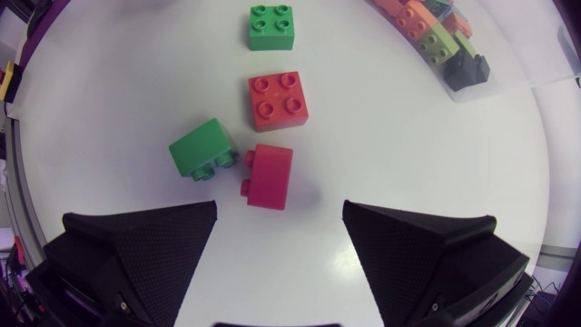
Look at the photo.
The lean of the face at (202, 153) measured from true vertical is 89 degrees.
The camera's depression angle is 84 degrees.
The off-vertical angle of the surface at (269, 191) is 90 degrees.
